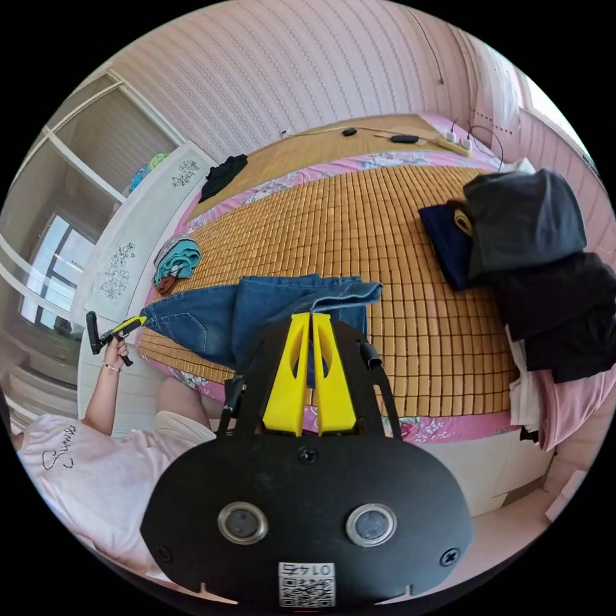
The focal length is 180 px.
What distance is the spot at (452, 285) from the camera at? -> 332 mm
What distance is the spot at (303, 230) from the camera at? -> 605 mm
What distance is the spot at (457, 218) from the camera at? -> 312 mm
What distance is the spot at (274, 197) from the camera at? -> 784 mm
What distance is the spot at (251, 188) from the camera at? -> 955 mm
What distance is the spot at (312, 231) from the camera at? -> 587 mm
